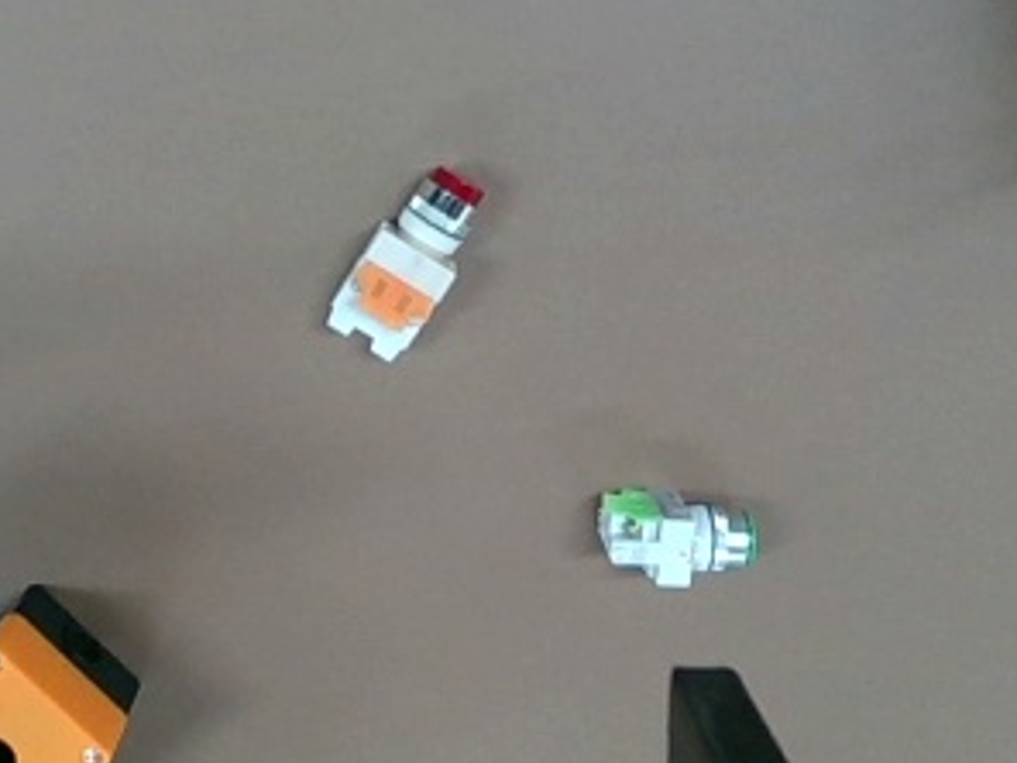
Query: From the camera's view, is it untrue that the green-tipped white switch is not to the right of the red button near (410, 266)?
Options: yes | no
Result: yes
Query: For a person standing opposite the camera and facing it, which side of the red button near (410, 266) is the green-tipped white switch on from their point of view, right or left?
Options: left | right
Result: left
